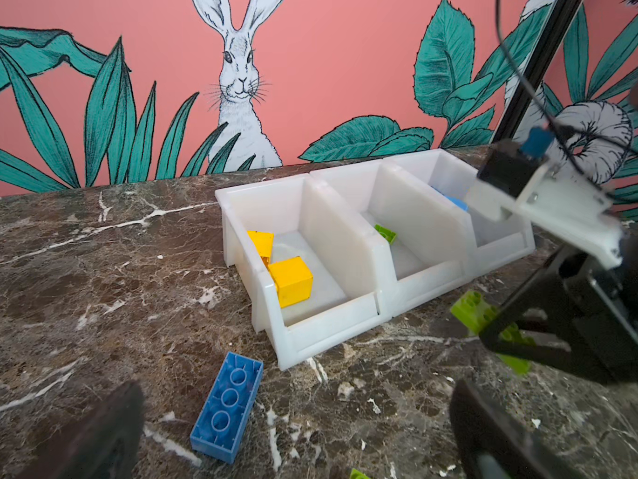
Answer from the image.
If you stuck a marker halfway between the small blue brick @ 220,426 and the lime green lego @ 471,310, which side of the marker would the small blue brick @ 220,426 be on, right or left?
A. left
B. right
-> A. left
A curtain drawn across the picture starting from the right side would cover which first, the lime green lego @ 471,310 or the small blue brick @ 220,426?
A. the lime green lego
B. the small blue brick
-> A. the lime green lego
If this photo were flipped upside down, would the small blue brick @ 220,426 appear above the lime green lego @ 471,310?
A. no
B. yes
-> B. yes
